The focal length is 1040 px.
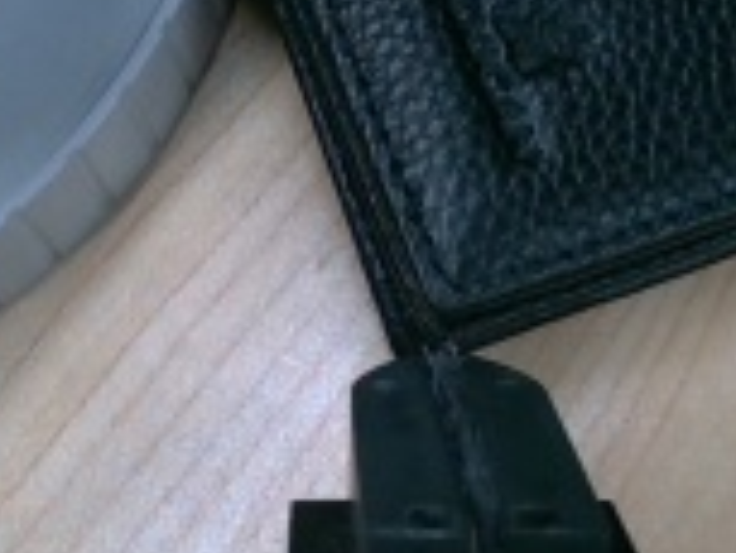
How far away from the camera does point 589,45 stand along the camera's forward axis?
0.118 meters

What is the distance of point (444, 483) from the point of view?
8.3cm

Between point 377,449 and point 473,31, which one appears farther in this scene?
point 473,31

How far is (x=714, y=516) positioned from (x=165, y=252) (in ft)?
0.244

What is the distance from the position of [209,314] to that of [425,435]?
1.92 inches

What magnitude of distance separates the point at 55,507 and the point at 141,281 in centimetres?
3.0

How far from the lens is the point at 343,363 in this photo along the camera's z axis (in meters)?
0.128

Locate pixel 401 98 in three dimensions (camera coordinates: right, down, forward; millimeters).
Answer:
(4, -19, 115)

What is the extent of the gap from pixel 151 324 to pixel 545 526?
68 millimetres

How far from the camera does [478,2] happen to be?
0.391 ft

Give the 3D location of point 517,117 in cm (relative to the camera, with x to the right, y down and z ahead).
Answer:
(1.6, -1.7, 11.4)

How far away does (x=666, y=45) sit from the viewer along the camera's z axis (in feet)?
0.390

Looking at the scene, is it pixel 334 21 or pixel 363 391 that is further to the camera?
pixel 334 21

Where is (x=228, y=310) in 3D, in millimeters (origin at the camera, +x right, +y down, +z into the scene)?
(-18, 4, 131)

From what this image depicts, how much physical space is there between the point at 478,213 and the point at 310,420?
3.4 cm

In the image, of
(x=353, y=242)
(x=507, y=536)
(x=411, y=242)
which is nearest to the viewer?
(x=507, y=536)

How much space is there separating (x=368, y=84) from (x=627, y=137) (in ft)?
0.093

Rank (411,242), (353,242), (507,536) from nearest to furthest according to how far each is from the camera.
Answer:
1. (507,536)
2. (411,242)
3. (353,242)

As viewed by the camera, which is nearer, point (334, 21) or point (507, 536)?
point (507, 536)

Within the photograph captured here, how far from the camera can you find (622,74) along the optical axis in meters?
0.117

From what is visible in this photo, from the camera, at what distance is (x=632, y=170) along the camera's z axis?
0.113 m

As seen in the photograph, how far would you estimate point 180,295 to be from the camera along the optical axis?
0.132m

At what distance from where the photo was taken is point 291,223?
0.443 ft
